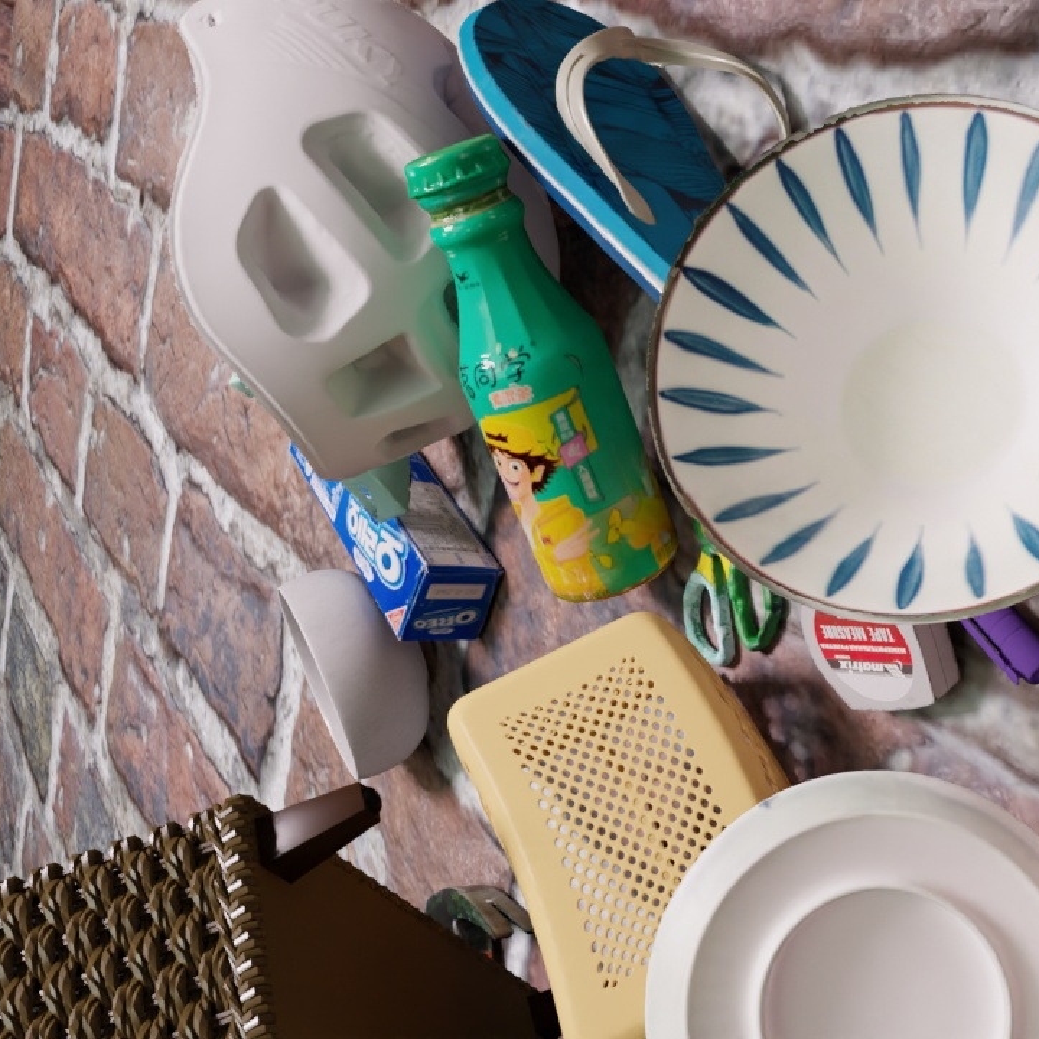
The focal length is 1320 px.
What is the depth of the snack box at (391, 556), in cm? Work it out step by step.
Opposite edges: (296, 446), (417, 641)
True size ≈ 14.7 cm
Size in the image = √((417 − 296)² + (641 − 446)²) = 229 px
Depth = focal length × true size ÷ size in the image = 1320 × 14.7 ÷ 229 = 84.7 cm
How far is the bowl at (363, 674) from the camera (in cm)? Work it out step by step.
Opposite edges: (312, 571), (402, 763)
True size ≈ 13.5 cm
Size in the image = √((402 − 312)² + (763 − 571)²) = 212 px
Depth = focal length × true size ÷ size in the image = 1320 × 13.5 ÷ 212 = 84.1 cm
